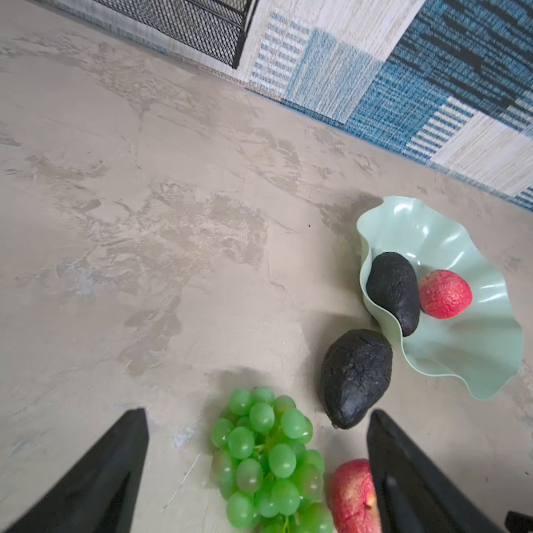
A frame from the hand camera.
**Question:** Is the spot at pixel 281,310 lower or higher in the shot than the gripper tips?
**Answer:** In the shot, the spot at pixel 281,310 appears higher than the gripper tips.

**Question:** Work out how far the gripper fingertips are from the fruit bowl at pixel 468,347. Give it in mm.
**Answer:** Close to 378 mm.

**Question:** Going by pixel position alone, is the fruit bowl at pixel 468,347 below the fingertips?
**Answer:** No.

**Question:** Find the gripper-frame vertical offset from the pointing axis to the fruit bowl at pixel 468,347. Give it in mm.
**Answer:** You'd move 167 mm down.

